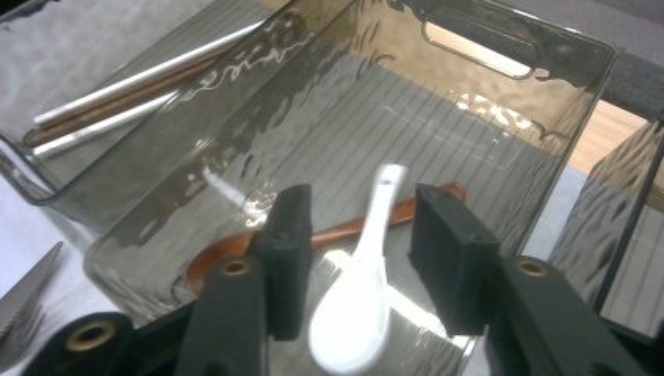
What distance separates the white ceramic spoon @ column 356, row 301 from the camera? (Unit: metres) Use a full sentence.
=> As far as I can tell, the white ceramic spoon @ column 356, row 301 is 0.186 m from the camera.
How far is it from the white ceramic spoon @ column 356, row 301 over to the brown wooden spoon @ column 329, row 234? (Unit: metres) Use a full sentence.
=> From the white ceramic spoon @ column 356, row 301 to the brown wooden spoon @ column 329, row 234 it is 0.046 m.
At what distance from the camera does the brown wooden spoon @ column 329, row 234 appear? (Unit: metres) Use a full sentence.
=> The camera sees the brown wooden spoon @ column 329, row 234 at a depth of 0.214 m.
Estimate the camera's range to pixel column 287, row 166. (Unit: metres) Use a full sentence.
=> As far as I can tell, pixel column 287, row 166 is 0.250 m from the camera.
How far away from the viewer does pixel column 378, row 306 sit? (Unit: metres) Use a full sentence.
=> The range from the camera to pixel column 378, row 306 is 0.185 m.
